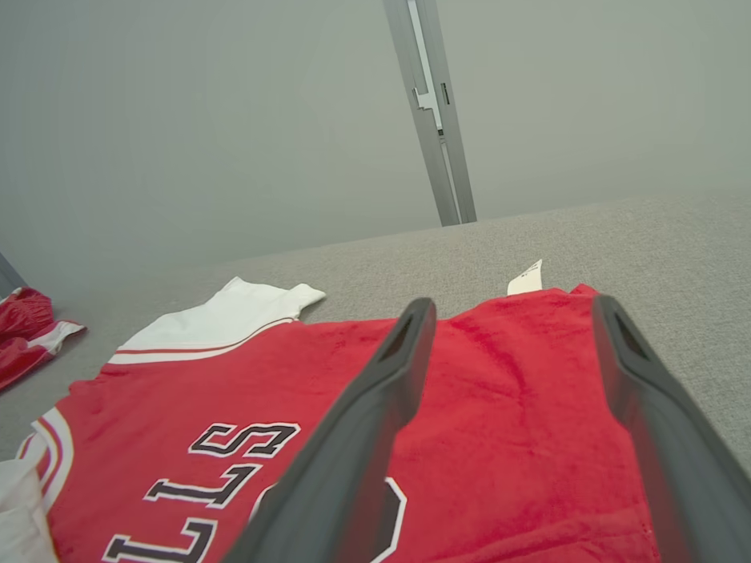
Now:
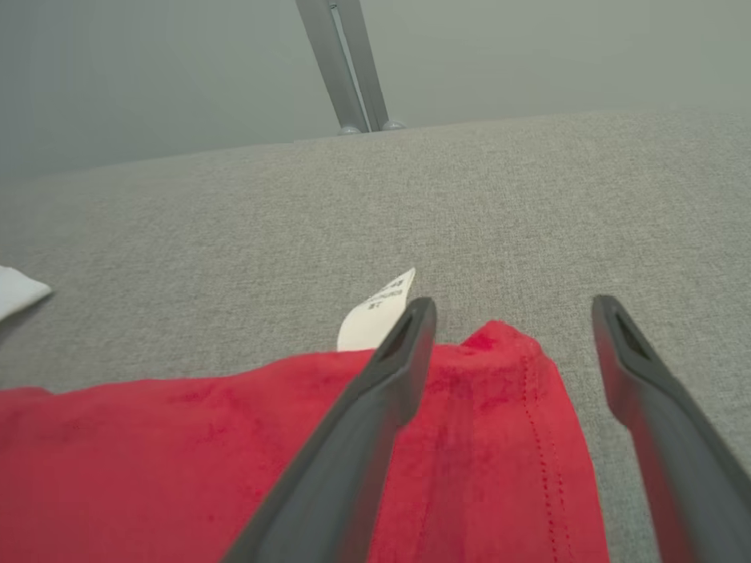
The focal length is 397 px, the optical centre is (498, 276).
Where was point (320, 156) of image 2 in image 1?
[456, 231]
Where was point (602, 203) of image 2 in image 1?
[638, 241]
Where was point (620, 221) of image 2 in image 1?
[649, 249]
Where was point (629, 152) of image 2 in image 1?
[654, 216]
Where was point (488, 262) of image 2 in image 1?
[572, 271]
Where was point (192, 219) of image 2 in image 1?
[393, 263]
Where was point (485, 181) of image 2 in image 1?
[563, 236]
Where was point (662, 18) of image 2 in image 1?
[677, 134]
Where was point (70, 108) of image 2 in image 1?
[256, 217]
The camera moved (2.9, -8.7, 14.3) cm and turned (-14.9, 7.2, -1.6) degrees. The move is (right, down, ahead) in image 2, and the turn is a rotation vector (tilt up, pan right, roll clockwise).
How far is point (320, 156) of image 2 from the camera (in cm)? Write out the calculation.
Match in image 1: (456, 231)
Lens distortion: small
With the camera's turn undone = (456, 231) rotated by (14.9, -7.2, 1.6) degrees = (403, 116)
Shift in x = 403 − 320 = 83 px
Pixels from centre = 403 − 498 = -95 px
Depth = (focal length × move right − pixels from centre × move ahead) / shift = (397 × 2.9 − (-95) × 14.3) / 83 = (1151.3 − (-1358.5)) / 83 = 2509.8 / 83 = 30.2 cm
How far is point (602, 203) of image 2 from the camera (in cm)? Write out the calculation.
Match in image 1: (638, 241)
Lens distortion: small
With the camera's turn undone = (638, 241) rotated by (14.9, -7.2, 1.6) degrees = (592, 139)
Shift in y = 139 − 203 = -64 px
Pixels from centre = 139 − 276 = -137 px
Depth = (focal length × move down − pixels from centre × move ahead) / shift = (397 × (-8.7) − (-137) × 14.3) / (-64) = (-3453.9 − (-1959.1)) / (-64) = -1494.8 / (-64) = 23.4 cm
